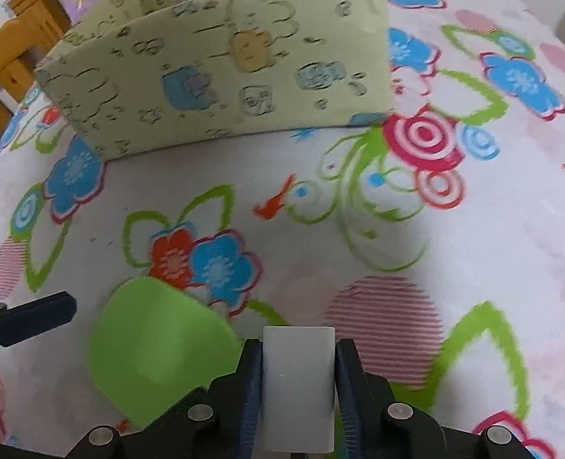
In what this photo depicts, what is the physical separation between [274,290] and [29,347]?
182 millimetres

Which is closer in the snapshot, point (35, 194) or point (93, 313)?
point (93, 313)

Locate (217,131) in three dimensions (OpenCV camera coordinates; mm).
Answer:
(-40, -61, 195)

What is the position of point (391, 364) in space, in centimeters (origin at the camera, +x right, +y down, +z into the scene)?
(4.9, 6.0, 13.2)

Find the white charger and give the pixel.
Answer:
[298,390]

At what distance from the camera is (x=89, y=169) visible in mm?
225

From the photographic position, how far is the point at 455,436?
6.2 cm

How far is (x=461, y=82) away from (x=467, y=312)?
17.0cm

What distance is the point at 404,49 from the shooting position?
0.739 ft

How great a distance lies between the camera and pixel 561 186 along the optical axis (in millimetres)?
152

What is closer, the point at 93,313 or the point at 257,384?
the point at 257,384

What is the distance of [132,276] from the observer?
175 millimetres

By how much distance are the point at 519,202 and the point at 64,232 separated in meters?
0.302

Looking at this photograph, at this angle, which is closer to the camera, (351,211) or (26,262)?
(351,211)

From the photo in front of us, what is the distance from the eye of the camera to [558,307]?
124 millimetres

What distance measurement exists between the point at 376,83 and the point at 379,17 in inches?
1.55

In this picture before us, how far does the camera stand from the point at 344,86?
0.157m

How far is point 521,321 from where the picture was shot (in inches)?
4.98
